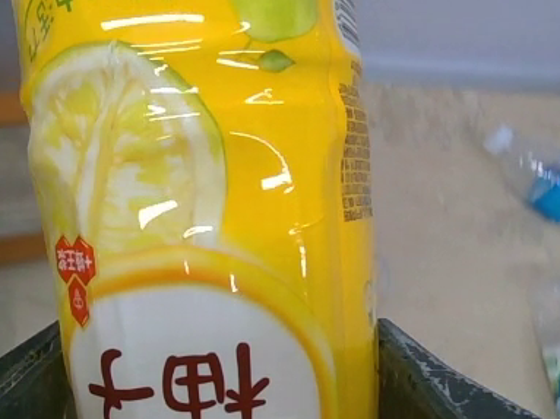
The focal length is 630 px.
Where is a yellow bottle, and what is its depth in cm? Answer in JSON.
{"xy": [202, 208], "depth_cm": 9.5}
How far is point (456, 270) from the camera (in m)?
0.63
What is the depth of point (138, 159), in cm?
9.4
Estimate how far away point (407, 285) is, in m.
0.61
